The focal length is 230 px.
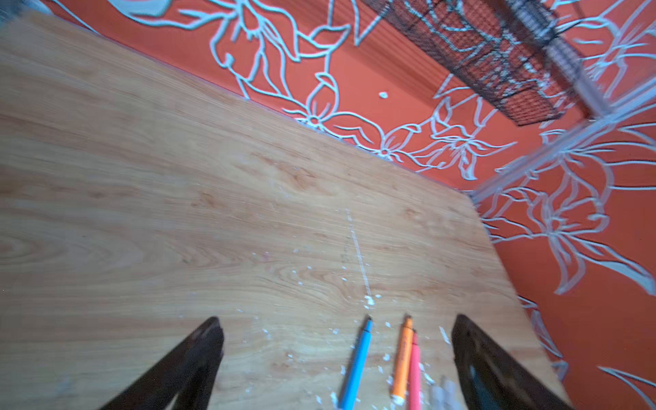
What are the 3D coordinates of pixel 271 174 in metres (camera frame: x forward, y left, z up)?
(0.418, 0.113, 0.039)

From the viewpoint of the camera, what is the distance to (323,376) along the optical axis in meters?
0.293

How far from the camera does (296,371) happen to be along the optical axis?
280mm

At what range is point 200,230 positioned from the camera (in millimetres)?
306

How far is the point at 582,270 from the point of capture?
617 millimetres

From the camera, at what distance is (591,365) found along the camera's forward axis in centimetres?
57.1

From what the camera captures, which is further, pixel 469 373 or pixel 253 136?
pixel 253 136

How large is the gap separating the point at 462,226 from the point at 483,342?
2.310ft

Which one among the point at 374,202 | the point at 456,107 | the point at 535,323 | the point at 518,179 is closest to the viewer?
the point at 374,202

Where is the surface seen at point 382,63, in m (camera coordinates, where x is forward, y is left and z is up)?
(0.490, -0.104, 0.267)

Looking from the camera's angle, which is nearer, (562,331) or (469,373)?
(469,373)

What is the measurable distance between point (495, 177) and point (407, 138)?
0.421 m

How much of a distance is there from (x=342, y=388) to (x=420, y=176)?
1.891 ft

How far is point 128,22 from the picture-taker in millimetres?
389

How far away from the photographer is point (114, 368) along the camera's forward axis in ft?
0.684

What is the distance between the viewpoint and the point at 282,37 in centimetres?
43.3

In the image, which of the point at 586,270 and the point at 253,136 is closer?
the point at 253,136

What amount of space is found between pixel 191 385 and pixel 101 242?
0.271 metres

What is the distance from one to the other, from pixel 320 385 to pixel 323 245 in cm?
18.0

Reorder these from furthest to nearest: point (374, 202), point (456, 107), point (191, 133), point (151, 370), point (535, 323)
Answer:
point (535, 323)
point (456, 107)
point (374, 202)
point (191, 133)
point (151, 370)

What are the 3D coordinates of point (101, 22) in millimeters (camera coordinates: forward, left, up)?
(385, 390, 273)

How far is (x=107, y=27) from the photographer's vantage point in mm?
392

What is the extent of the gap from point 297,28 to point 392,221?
41.2 cm
